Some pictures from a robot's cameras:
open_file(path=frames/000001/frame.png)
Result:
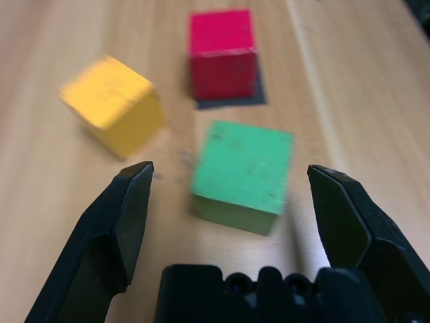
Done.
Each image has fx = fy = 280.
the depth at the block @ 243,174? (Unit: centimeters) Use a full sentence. The picture puts the block @ 243,174 at a depth of 12.0 centimetres.
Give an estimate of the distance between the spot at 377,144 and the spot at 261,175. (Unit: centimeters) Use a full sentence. Taking depth into account, the spot at 377,144 and the spot at 261,175 are 9.2 centimetres apart.
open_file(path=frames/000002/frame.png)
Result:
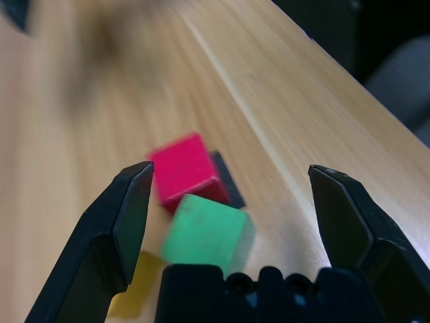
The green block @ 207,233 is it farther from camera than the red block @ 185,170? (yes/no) No
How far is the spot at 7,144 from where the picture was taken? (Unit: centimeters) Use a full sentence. The spot at 7,144 appears at a camera distance of 30.0 centimetres.
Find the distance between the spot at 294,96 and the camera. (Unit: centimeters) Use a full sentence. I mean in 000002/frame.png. As far as I can tell, the spot at 294,96 is 22.4 centimetres from the camera.
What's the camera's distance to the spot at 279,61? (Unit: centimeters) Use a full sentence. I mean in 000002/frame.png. The camera sees the spot at 279,61 at a depth of 25.0 centimetres.
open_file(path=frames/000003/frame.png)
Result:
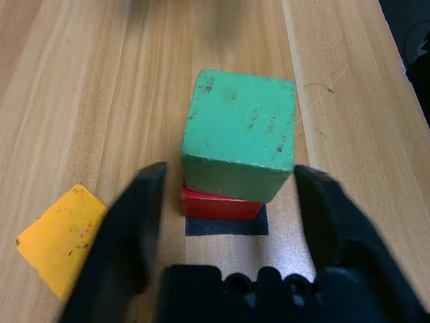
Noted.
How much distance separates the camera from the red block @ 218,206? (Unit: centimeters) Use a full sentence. From the lens, the red block @ 218,206 is about 14.0 centimetres away.
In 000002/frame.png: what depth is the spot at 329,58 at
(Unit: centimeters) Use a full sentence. The picture puts the spot at 329,58 at a depth of 23.5 centimetres.
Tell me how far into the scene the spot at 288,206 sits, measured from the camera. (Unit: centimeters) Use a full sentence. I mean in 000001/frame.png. Seen from the camera, the spot at 288,206 lies at a depth of 15.2 centimetres.
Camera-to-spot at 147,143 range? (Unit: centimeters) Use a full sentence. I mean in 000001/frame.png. Measured from the camera, the spot at 147,143 is 17.8 centimetres away.
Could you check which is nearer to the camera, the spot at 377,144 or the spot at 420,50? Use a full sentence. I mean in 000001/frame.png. Out of the spot at 377,144 and the spot at 420,50, closest to the camera is the spot at 377,144.
